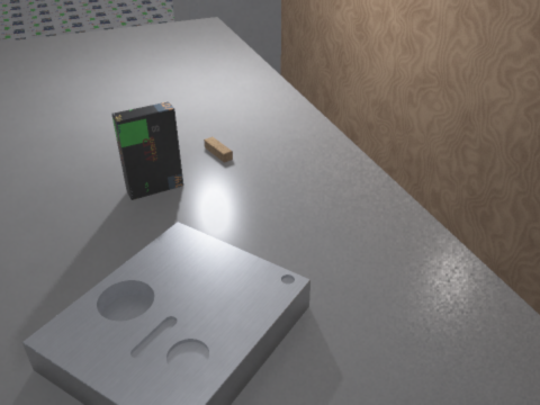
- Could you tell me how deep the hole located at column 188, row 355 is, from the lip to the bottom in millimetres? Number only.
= 4
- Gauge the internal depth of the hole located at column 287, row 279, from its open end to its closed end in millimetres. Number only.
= 4
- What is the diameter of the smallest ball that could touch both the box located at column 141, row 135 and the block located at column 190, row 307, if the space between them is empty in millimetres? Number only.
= 116
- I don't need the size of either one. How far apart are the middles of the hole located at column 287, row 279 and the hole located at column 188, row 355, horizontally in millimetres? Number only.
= 124
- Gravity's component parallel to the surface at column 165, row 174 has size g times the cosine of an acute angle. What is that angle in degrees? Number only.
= 0
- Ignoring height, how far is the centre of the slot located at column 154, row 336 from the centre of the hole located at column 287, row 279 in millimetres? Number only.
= 135
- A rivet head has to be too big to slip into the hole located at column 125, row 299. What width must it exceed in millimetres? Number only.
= 52
